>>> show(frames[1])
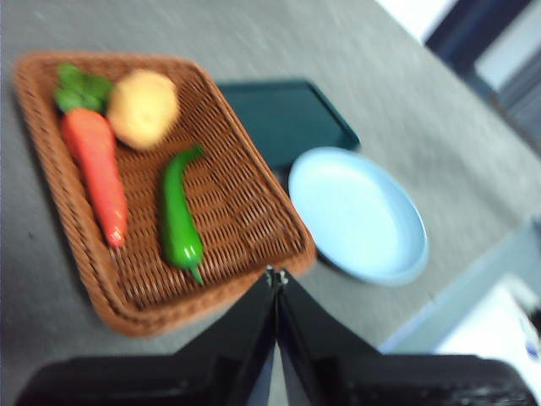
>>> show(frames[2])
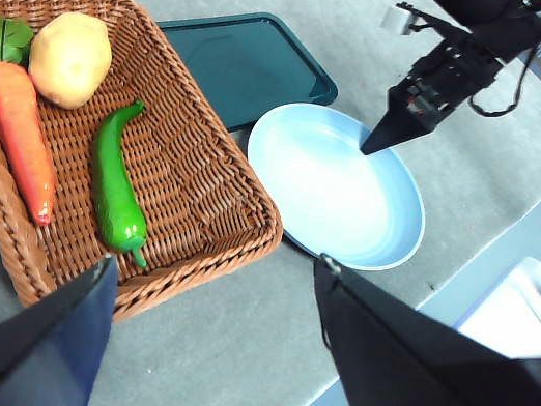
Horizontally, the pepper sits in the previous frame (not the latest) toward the left.
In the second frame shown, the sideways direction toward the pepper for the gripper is left.
